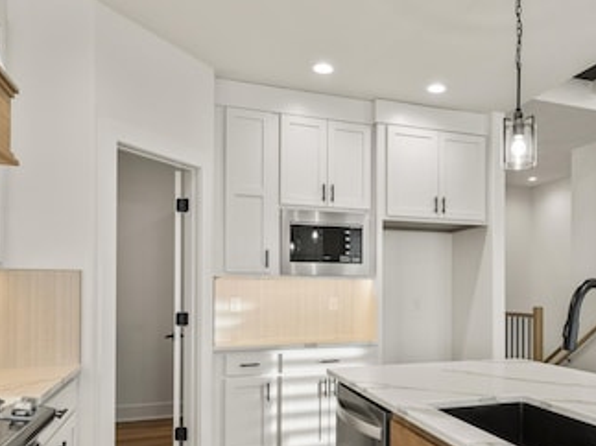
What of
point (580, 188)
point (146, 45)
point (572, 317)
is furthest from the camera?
point (580, 188)

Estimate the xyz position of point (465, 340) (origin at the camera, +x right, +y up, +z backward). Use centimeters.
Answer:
(155, -108, -443)

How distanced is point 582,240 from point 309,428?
4.45 metres

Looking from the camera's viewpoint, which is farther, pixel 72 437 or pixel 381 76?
pixel 381 76

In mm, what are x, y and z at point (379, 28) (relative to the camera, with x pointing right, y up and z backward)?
(522, 1164, -3250)

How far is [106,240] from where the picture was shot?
3.00 metres

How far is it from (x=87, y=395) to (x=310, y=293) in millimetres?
2051

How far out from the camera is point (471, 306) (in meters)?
4.40

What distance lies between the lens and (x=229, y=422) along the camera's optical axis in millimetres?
3612

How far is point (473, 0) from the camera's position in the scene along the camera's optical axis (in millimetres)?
2877

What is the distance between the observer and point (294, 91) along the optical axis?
420cm

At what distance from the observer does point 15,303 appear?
2849 mm

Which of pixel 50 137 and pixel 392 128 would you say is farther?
pixel 392 128

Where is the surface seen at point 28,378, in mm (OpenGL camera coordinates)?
(-1185, -717, -2443)

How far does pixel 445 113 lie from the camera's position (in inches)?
174

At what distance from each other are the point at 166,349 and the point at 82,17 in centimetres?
337

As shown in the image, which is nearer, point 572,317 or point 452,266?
point 572,317

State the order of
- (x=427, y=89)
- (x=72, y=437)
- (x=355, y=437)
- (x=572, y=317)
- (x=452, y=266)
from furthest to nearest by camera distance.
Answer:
1. (x=452, y=266)
2. (x=427, y=89)
3. (x=72, y=437)
4. (x=355, y=437)
5. (x=572, y=317)

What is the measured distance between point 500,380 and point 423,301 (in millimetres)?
2840

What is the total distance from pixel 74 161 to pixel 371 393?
205 centimetres

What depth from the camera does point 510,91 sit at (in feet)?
13.2

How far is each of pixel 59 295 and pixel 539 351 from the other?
5.11m

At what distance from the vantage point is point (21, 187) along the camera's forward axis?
291 centimetres
